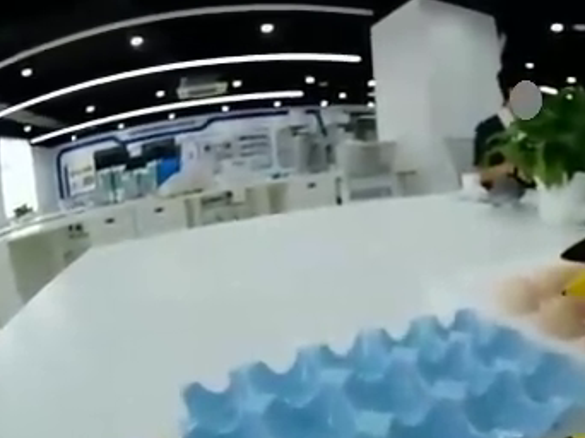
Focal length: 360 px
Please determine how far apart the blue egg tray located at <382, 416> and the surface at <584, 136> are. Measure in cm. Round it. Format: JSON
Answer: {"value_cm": 82}
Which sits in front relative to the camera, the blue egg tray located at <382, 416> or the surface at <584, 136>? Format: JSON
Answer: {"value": "blue egg tray located at <382, 416>"}
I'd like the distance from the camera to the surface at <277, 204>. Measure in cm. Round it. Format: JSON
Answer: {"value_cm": 341}
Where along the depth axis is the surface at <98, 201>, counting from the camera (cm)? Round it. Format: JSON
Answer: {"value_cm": 567}
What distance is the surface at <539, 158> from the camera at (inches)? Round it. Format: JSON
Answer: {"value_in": 28}
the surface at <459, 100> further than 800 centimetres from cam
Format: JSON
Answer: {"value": false}
